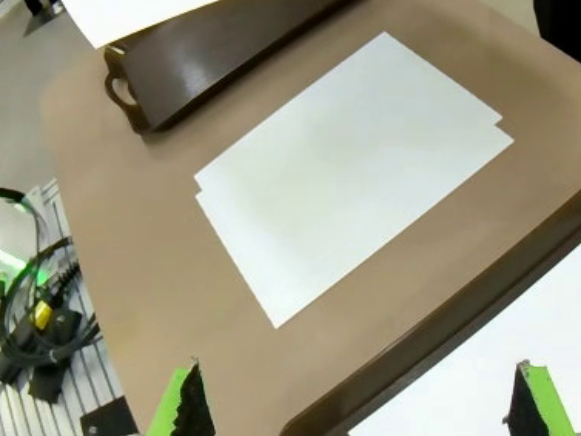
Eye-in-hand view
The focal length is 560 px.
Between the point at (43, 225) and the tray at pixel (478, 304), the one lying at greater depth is the point at (43, 225).
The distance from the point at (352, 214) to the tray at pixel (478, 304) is 16.4 cm.
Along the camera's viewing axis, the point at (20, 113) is 288.7 cm out.
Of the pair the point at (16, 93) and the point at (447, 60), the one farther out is the point at (16, 93).
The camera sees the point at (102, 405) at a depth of 73.0 cm.
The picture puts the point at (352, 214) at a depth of 55.0 cm.
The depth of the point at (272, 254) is 56.5 cm.
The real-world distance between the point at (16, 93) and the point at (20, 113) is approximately 27.8 cm.
